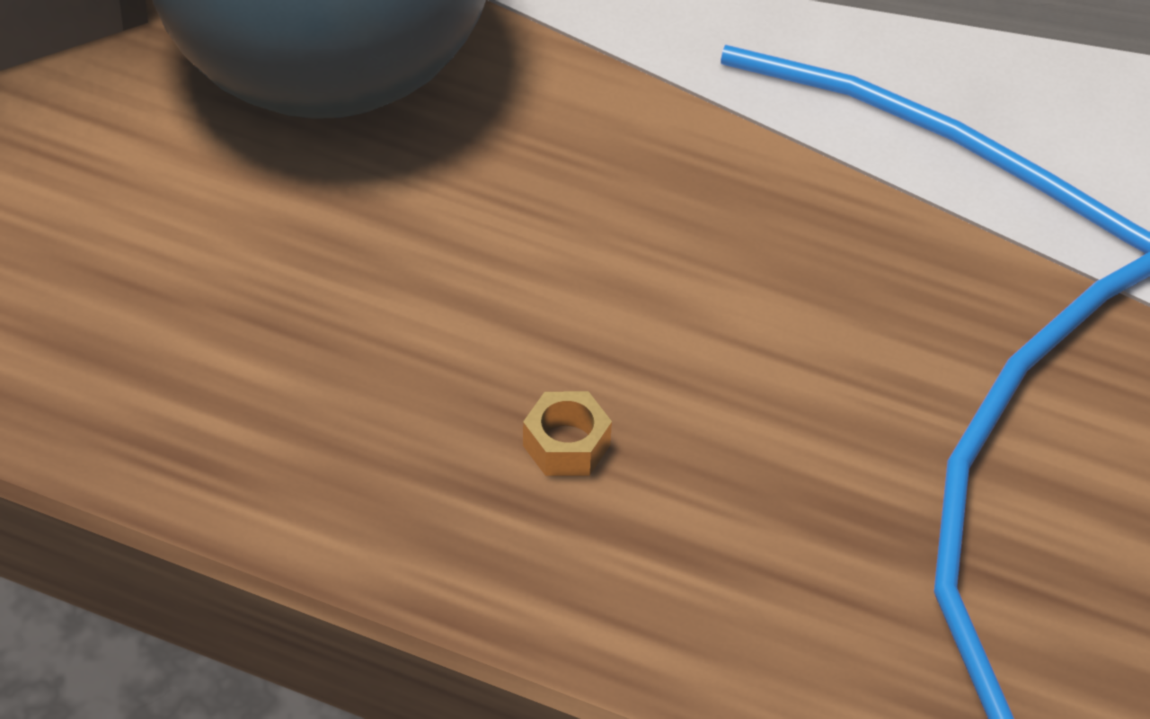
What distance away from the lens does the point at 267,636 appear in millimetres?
488

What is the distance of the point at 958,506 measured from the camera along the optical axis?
0.49 m

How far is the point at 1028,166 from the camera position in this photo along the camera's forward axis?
1.759 ft

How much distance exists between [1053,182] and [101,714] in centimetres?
84.4

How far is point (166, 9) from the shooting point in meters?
0.52

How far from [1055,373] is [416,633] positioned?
12.2cm

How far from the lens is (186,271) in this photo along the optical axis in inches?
20.50

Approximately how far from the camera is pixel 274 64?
51.0cm

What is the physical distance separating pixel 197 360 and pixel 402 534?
0.169ft

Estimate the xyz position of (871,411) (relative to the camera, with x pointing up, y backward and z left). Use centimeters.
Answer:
(-0.9, -50.5, -5.1)

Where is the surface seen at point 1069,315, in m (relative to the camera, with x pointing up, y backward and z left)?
(0.008, -0.514, -0.086)

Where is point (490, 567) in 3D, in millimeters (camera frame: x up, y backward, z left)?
(-34, -482, 14)

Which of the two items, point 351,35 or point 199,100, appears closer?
point 351,35

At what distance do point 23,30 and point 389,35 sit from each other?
79mm

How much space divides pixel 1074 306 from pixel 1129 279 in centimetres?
1.3

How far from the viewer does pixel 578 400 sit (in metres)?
0.50

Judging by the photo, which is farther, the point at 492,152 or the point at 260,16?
the point at 492,152

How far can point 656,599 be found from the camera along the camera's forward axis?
1.571 ft

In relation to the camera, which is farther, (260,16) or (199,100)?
(199,100)

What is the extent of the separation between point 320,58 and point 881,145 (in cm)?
10.7

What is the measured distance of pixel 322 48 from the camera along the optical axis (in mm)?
506
